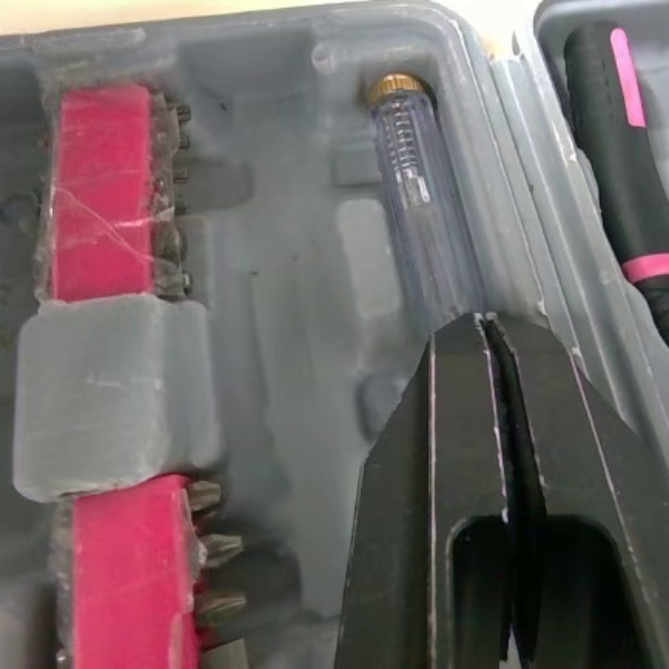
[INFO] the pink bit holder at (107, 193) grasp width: 18 millimetres.
